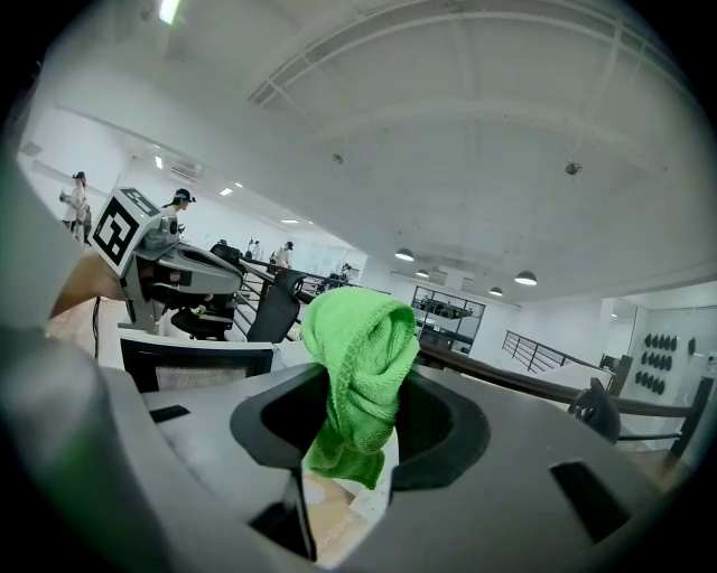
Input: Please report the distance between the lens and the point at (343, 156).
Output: Approx. 2.55 metres.
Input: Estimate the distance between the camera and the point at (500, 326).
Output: Approx. 4.83 metres.
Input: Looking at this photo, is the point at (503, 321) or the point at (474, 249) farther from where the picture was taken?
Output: The point at (503, 321).
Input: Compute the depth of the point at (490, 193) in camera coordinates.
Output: Approx. 2.46 metres.
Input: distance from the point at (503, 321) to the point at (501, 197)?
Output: Approx. 4.46 metres.
